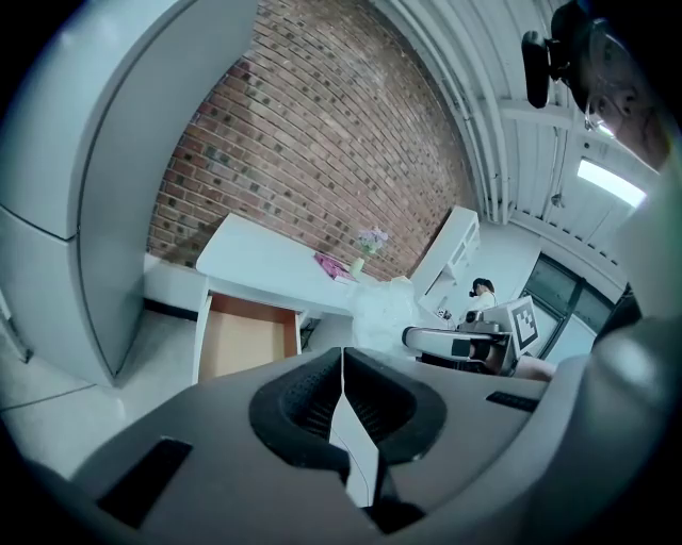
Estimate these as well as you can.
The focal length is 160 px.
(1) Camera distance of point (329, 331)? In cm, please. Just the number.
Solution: 127.7
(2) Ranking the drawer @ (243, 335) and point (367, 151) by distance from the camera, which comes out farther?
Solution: point (367, 151)
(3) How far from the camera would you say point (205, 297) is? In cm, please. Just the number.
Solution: 36.0
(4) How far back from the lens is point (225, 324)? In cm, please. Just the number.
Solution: 46.6
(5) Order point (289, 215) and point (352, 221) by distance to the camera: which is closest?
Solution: point (289, 215)
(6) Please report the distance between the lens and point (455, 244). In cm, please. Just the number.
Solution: 157.5
